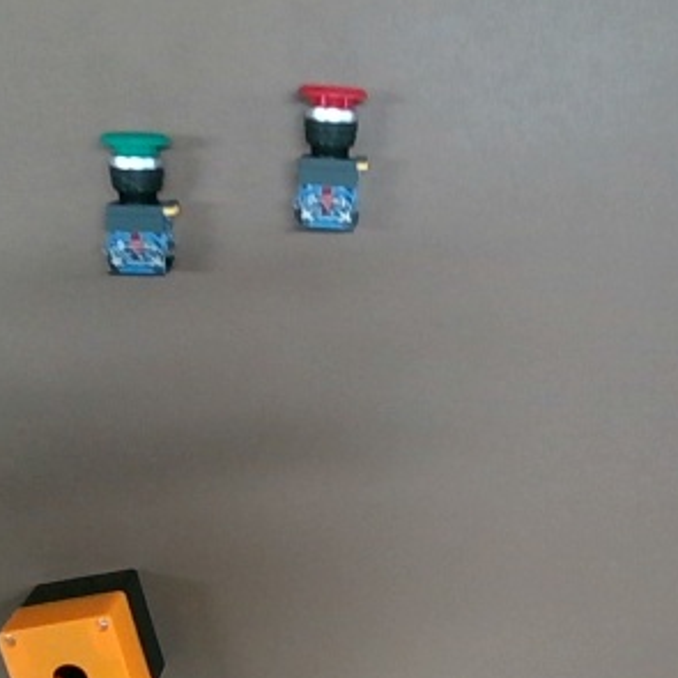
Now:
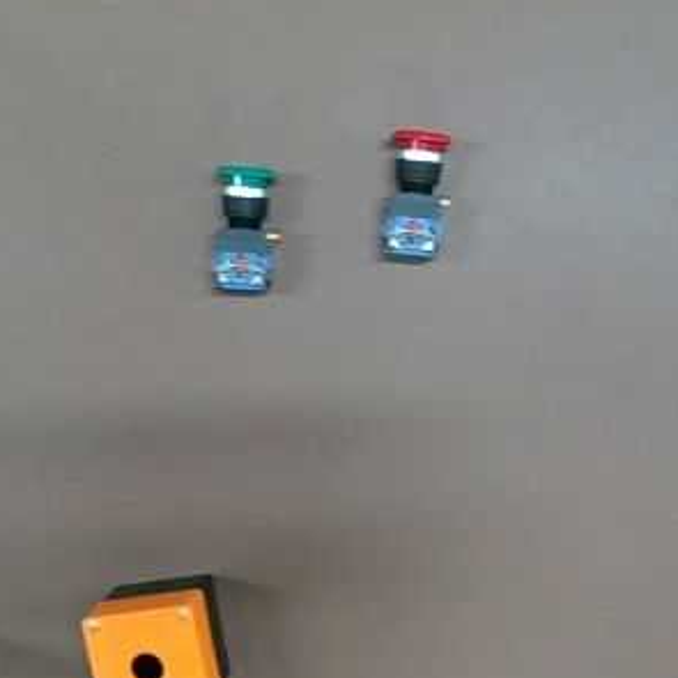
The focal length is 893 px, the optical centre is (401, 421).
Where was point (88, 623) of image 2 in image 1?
[4, 636]
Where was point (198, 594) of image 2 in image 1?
[120, 597]
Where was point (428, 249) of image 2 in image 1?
[345, 220]
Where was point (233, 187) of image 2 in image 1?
[121, 158]
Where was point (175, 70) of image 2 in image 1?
[43, 17]
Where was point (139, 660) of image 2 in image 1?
[61, 672]
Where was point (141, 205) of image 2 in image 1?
[20, 177]
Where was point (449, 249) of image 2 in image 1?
[369, 217]
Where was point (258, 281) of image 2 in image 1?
[157, 263]
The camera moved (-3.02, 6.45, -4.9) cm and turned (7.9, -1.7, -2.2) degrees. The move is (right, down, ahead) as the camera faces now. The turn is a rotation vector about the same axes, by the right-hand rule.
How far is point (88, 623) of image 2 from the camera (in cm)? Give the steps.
In image 1: (4, 636)
Lens distortion: small
With the camera's turn undone = (4, 636) rotated by (-7.9, 1.7, 2.2) degrees = (9, 752)
Shift in y = 752 - 623 = 129 px
Pixels from centre = 752 - 421 = 331 px
Depth = (focal length × move down - pixels from centre × move ahead) / shift = (893 × 6.45 - 331 × (-4.9)) / 129 = (5759.85 - (-1621.9)) / 129 = 7381.75 / 129 = 57.2 cm
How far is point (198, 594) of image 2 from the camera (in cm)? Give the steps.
In image 1: (120, 597)
Lens distortion: small
With the camera's turn undone = (120, 597) rotated by (-7.9, 1.7, 2.2) degrees = (130, 716)
Shift in y = 716 - 594 = 122 px
Pixels from centre = 716 - 421 = 295 px
Depth = (focal length × move down - pixels from centre × move ahead) / shift = (893 × 6.45 - 295 × (-4.9)) / 122 = (5759.85 - (-1445.5)) / 122 = 7205.35 / 122 = 59.1 cm
